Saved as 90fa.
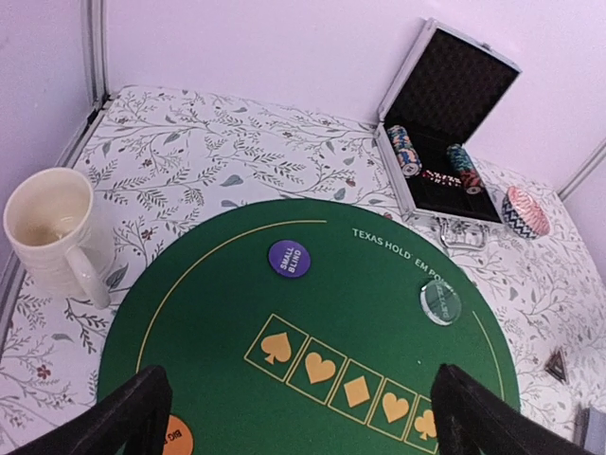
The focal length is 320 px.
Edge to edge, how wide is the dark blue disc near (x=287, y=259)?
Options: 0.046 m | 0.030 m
0.046 m

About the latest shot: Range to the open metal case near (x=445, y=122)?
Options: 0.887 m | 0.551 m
0.551 m

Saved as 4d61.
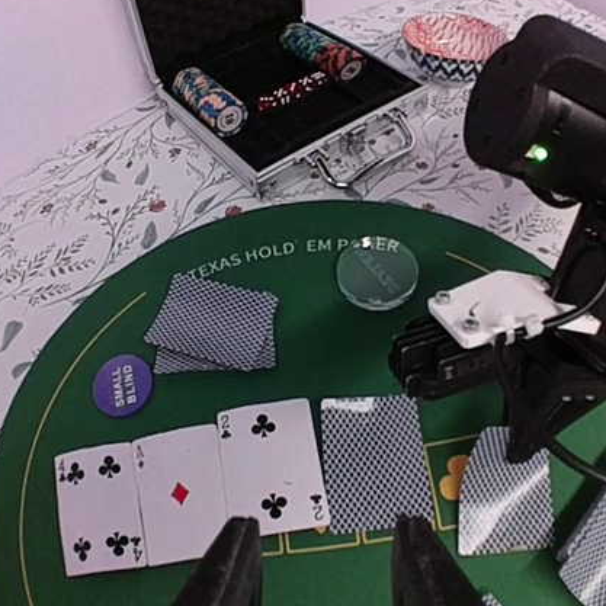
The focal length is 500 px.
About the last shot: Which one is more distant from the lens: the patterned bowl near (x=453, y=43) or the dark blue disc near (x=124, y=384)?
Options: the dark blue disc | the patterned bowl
the patterned bowl

